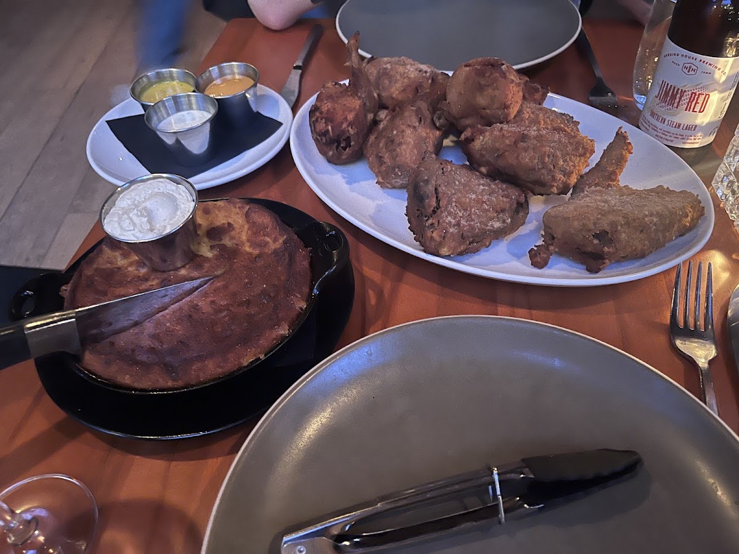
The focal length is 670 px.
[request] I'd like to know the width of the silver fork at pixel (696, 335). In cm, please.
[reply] roughly 2.6 cm
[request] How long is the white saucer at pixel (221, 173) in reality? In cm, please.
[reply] 17.0 cm.
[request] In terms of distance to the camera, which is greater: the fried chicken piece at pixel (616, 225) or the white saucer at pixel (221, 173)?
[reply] Looks like the white saucer.
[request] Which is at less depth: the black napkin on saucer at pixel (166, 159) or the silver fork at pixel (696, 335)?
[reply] The silver fork.
